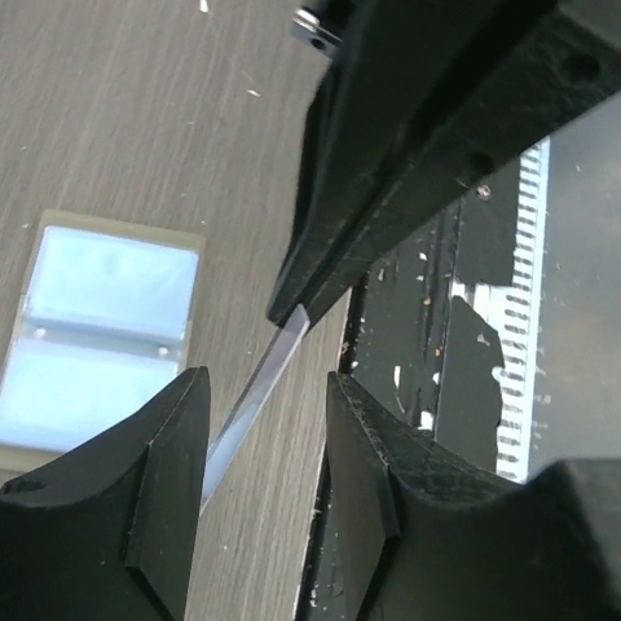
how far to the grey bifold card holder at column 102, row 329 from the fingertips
20.8 cm
